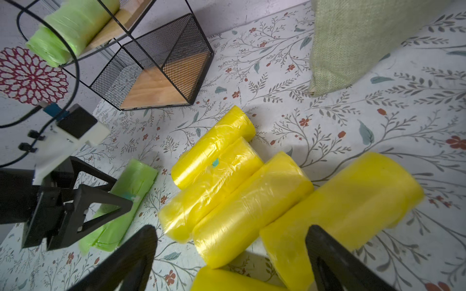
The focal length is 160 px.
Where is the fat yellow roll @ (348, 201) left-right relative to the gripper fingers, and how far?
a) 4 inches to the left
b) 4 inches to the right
b
